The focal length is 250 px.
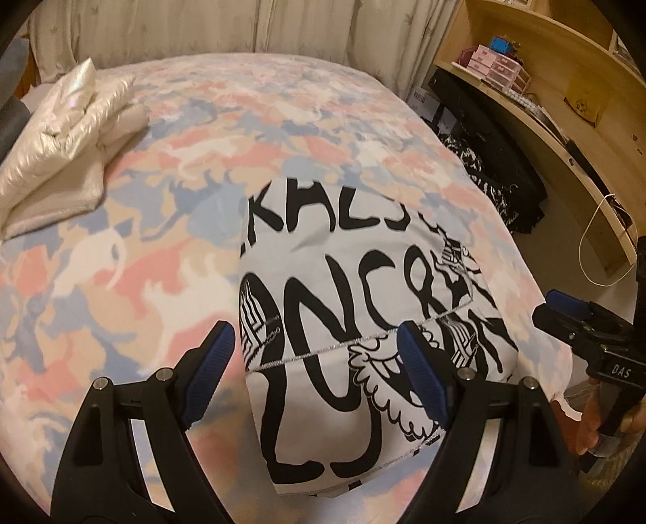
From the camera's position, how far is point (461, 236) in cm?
42.3

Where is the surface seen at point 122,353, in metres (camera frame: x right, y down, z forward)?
(-0.190, 0.094, 0.172)

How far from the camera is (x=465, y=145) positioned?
904 mm

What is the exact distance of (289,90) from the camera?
61.6cm

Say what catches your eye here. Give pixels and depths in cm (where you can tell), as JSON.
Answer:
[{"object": "wooden desk", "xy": [565, 100]}, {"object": "bed", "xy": [194, 169], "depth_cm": 33.2}, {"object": "folded pearly white puffer jacket", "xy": [61, 137]}]

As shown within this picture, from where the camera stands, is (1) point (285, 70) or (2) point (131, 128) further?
(1) point (285, 70)

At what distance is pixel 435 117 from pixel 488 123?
1.139ft

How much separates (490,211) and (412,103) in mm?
970

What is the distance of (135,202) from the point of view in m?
0.272

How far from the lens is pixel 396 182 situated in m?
0.461

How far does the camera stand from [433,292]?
0.285 metres

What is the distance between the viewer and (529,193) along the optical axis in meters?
0.694

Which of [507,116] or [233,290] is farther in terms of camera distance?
[507,116]

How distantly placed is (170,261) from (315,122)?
45.2cm

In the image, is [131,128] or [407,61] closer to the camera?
[131,128]

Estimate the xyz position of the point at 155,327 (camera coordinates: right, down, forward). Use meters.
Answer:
(-0.159, 0.070, 0.198)

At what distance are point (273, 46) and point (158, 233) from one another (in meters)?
1.217

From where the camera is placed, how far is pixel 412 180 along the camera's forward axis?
48.2 cm
